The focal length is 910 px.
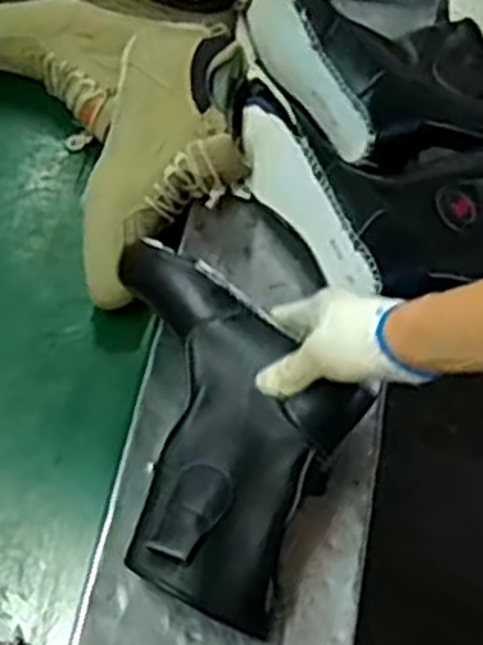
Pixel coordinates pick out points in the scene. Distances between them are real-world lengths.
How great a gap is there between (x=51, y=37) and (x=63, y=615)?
59.2 cm

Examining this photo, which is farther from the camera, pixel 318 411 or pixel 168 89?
pixel 168 89

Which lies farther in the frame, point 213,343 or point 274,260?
point 274,260

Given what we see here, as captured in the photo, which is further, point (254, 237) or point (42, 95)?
point (42, 95)

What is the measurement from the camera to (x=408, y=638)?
4.594ft

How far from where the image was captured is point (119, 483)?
0.786m

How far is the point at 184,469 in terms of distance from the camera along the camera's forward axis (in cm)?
73.9

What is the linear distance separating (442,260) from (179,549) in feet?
1.258

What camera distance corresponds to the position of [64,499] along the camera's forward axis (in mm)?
852

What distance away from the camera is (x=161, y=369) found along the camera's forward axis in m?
0.838

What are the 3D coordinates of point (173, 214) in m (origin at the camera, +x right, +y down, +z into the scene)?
(-0.068, -0.108, 0.899)

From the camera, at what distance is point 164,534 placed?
0.716 metres

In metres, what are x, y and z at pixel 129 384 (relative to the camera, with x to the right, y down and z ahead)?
(-0.115, 0.063, 0.916)

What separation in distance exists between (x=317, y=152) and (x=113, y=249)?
0.217 m

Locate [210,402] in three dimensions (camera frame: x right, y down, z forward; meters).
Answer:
(-0.027, 0.067, 0.756)

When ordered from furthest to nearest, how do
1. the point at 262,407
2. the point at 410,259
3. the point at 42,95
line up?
the point at 42,95, the point at 410,259, the point at 262,407

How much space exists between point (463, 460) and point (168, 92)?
3.016 ft

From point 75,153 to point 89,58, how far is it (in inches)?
4.27

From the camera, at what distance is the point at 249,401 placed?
74.6cm

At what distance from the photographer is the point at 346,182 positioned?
2.872 feet

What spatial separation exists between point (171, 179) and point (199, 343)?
0.190 m

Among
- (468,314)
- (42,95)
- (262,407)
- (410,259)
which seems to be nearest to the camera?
(468,314)

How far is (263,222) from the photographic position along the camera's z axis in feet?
3.074
